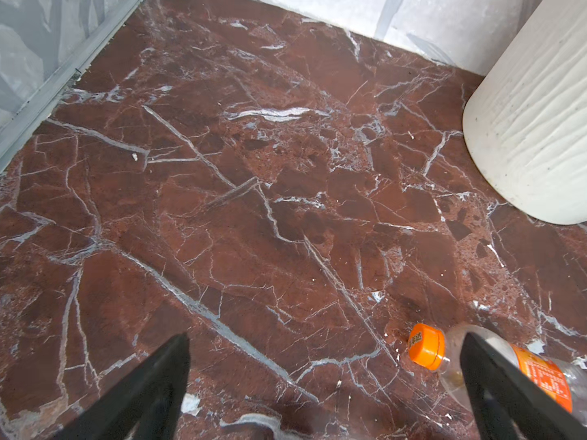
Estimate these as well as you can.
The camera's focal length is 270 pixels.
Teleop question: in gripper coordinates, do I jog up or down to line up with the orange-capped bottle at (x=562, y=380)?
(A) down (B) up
A
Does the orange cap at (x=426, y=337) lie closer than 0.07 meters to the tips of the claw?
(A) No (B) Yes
A
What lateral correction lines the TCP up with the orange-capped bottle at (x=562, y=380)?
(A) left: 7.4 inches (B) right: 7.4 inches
B
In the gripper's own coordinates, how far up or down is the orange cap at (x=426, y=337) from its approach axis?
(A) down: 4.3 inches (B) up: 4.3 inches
A
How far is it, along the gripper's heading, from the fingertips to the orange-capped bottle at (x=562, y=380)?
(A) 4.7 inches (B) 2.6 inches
B
